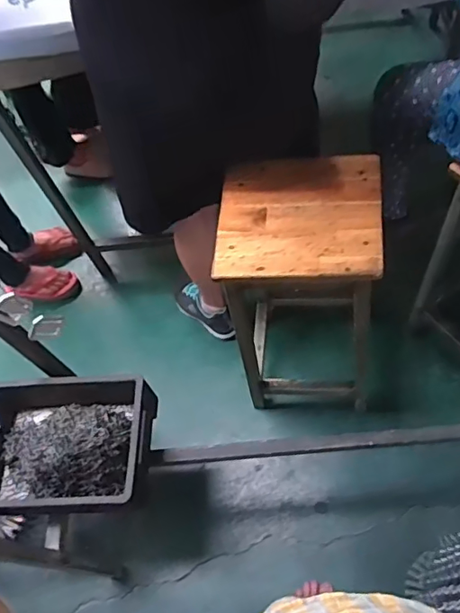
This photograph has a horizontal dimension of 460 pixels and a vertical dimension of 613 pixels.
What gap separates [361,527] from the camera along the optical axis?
1228mm

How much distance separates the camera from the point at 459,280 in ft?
4.674

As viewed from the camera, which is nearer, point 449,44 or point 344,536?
point 344,536

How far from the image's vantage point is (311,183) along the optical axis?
0.991 metres

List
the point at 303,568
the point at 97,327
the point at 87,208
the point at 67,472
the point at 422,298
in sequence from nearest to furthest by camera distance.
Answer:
the point at 67,472
the point at 303,568
the point at 422,298
the point at 97,327
the point at 87,208

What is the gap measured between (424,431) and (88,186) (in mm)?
1587

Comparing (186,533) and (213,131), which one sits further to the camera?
(186,533)

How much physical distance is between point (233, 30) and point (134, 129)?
25.7cm

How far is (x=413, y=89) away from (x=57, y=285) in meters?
1.219

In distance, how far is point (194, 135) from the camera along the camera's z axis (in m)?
0.998

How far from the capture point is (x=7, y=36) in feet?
3.726

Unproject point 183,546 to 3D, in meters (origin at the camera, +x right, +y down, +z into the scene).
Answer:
(-0.118, 0.608, 1.267)

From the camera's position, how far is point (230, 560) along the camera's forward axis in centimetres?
124.2

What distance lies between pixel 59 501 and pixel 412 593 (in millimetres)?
759

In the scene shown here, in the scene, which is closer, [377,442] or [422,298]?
[377,442]

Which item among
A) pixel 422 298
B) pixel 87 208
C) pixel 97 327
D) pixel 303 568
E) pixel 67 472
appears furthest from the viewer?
pixel 87 208

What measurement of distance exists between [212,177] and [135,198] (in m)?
0.173

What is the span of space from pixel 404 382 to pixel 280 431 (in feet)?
1.206

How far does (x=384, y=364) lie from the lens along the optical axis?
4.560ft

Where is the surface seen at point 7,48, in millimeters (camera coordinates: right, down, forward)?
(-438, -507, 1151)

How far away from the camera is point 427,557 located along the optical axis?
3.584ft

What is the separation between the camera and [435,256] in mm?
1217

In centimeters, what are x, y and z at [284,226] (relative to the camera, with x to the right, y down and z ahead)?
(10.0, -14.3, 96.2)
